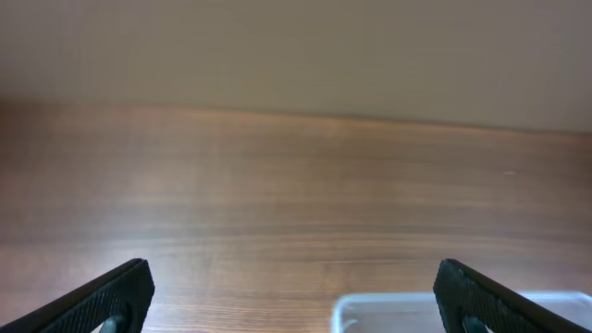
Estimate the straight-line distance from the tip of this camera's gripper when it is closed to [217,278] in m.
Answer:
0.354

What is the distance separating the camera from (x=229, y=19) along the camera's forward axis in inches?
16.07

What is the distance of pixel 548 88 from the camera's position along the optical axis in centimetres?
51.5

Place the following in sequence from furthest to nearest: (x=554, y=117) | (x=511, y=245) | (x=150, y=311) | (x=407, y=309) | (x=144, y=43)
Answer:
1. (x=554, y=117)
2. (x=511, y=245)
3. (x=144, y=43)
4. (x=407, y=309)
5. (x=150, y=311)

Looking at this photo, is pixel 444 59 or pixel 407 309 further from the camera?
pixel 444 59

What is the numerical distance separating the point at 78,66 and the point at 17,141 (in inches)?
6.47

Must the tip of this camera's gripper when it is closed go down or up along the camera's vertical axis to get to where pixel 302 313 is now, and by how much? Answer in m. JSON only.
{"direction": "down", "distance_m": 0.160}

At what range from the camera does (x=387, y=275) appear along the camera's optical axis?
1.417ft

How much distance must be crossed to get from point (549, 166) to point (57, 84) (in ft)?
2.945

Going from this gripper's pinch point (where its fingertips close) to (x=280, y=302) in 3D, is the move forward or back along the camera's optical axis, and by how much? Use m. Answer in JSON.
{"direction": "forward", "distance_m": 0.307}

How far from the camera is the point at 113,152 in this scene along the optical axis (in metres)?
0.496

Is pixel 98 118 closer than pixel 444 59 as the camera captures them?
No

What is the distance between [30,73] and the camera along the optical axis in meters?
0.490

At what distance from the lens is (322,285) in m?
0.418

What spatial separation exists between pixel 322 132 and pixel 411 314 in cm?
32.1

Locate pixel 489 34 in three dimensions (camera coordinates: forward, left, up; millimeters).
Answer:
(426, -276, 191)

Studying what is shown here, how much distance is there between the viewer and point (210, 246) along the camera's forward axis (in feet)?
1.417

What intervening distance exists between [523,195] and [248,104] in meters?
0.513

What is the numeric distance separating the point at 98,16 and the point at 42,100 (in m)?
0.248

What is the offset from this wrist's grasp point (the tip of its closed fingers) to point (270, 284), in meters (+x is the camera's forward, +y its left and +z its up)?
(0.318, 0.035, -0.127)

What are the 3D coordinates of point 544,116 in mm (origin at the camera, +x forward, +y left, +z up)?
(581, -485, 102)

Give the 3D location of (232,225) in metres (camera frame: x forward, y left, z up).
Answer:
(0.450, 0.096, -0.086)

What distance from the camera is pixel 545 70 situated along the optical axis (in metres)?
0.483

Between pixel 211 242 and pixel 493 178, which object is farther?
pixel 493 178

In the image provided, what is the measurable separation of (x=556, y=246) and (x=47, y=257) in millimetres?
760

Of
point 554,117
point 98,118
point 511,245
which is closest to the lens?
point 511,245

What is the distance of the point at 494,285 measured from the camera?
7.4cm
